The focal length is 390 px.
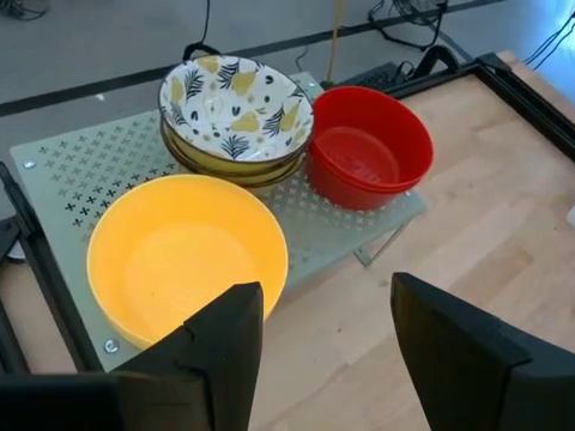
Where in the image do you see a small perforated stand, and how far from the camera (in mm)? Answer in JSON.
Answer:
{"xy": [70, 180], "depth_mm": 319}

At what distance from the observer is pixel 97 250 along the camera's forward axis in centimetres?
22.7

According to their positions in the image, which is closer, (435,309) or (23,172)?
(435,309)

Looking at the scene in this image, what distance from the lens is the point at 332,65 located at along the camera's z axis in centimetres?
201.9

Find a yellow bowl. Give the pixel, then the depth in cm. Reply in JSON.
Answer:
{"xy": [187, 263], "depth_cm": 25.5}

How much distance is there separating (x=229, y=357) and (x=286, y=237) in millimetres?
267

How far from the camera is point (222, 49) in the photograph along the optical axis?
6.436 feet

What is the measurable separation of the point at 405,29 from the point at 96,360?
2.608 m

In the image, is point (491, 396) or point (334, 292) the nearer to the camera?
point (491, 396)

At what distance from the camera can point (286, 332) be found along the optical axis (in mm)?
430

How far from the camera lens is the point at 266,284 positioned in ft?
0.810

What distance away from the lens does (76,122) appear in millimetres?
1536

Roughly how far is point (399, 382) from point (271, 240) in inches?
10.93

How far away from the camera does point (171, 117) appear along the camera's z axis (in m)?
0.291

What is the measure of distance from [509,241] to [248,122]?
0.458 metres

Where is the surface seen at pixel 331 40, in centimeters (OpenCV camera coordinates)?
(24.8, -99.8, 220.6)

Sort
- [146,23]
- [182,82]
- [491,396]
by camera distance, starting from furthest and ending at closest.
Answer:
[146,23] → [182,82] → [491,396]

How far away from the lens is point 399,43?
232.2 centimetres

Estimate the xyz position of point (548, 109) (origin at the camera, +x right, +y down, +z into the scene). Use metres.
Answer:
(0.525, -0.214, 0.776)
